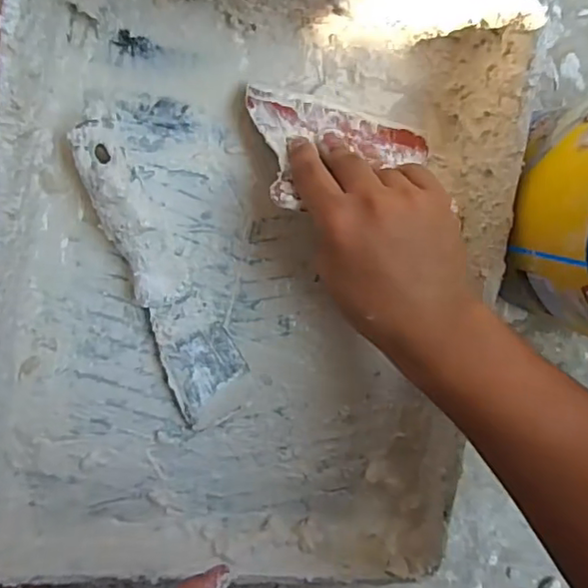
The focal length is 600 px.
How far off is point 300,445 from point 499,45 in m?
0.273

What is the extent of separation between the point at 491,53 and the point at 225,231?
19.3 centimetres

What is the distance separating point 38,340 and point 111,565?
0.136 metres

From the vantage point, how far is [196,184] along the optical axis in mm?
352

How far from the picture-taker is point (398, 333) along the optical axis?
0.954 ft

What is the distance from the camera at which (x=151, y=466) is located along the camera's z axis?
14.79 inches

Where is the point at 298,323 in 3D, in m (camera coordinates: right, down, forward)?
(0.002, 0.017, 0.380)

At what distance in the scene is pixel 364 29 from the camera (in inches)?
14.22

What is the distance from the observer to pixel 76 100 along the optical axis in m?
0.340

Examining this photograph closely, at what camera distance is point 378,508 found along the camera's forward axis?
1.376 feet

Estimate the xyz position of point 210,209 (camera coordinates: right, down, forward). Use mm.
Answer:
(-51, -52, 353)

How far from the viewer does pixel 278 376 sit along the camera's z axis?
38.4 centimetres

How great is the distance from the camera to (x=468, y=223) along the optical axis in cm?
37.1

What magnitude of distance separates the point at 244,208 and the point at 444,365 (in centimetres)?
15.1

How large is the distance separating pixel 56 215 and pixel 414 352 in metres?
0.209

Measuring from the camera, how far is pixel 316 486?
400 millimetres

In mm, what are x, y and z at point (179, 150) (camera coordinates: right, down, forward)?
(-70, -88, 351)

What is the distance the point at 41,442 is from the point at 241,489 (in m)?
0.126
